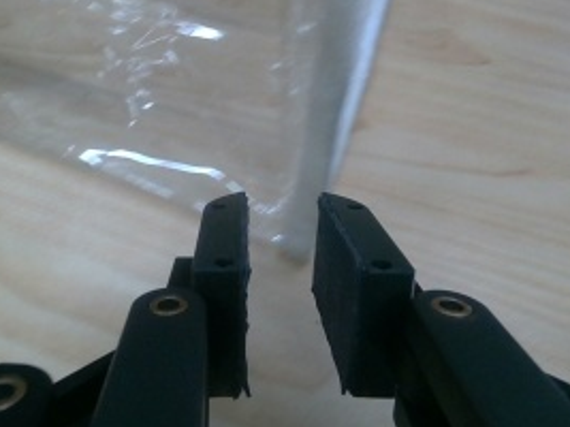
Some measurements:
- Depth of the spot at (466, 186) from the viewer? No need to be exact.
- In camera coordinates, the spot at (466, 186) has a depth of 18 centimeters.
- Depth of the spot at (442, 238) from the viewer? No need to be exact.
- In camera coordinates, the spot at (442, 238) has a depth of 17 centimeters.
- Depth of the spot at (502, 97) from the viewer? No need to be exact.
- In camera coordinates, the spot at (502, 97) has a depth of 21 centimeters.
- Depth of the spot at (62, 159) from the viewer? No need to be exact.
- In camera coordinates, the spot at (62, 159) has a depth of 16 centimeters.
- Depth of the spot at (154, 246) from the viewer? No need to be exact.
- In camera coordinates, the spot at (154, 246) has a depth of 15 centimeters.
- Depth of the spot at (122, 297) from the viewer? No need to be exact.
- In camera coordinates, the spot at (122, 297) has a depth of 14 centimeters.
